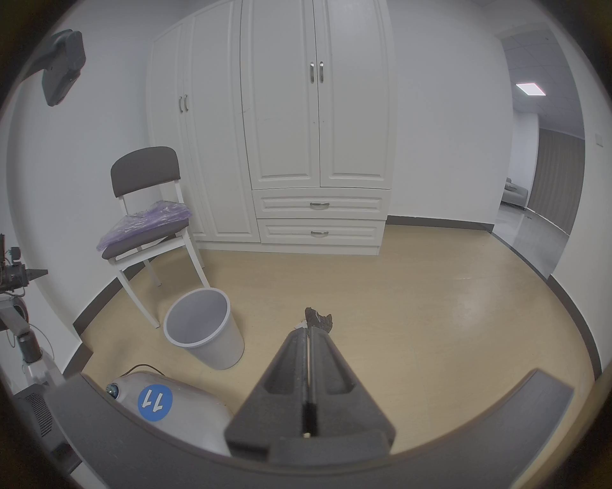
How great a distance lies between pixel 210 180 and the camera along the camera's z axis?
0.913 metres

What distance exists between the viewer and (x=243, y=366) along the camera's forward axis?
495 mm

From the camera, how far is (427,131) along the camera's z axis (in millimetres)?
1027

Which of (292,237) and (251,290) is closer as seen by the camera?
(251,290)

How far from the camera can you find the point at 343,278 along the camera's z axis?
0.899 meters

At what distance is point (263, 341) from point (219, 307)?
219 mm

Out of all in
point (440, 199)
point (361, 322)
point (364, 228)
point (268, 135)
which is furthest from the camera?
point (440, 199)

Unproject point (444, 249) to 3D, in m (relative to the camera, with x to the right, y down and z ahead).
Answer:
(1.107, 0.036, 1.090)

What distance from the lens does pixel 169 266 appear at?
1.023 meters

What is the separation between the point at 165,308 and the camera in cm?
69.2

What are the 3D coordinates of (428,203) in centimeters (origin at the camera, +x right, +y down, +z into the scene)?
(117.4, -39.9, 133.6)

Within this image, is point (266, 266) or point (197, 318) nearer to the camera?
point (197, 318)

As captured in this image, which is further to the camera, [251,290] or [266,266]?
[266,266]

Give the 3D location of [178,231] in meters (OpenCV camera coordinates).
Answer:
(-0.505, -0.052, 0.555)

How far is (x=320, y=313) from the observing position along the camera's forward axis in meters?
0.706

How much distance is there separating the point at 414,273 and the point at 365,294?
1.230ft

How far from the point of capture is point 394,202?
55.00 inches

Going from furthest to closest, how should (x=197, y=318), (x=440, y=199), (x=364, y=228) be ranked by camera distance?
(x=440, y=199), (x=364, y=228), (x=197, y=318)

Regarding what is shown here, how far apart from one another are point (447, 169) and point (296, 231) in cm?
148.3

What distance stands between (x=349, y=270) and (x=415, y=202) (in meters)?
1.022

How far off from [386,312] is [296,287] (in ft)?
1.502

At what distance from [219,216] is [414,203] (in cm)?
165.6

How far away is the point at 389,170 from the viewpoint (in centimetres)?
77.9
